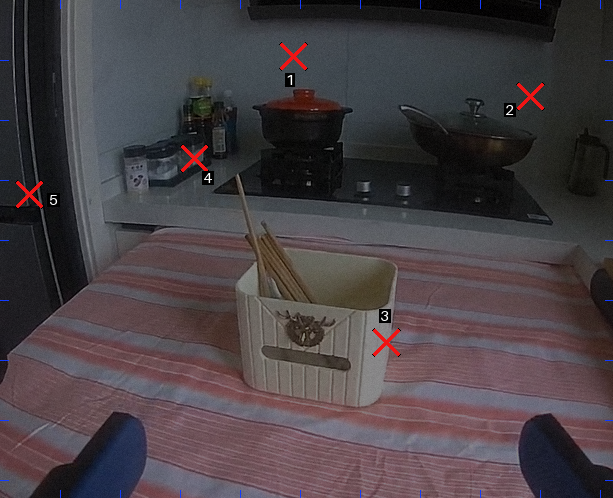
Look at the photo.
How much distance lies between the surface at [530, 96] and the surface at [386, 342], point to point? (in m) 1.11 m
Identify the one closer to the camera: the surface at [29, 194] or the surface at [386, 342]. the surface at [386, 342]
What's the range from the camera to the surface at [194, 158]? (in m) 1.21 m
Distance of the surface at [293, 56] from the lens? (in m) 1.34 m
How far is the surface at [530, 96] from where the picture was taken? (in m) 1.21 m
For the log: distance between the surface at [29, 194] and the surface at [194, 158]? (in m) 0.46 m
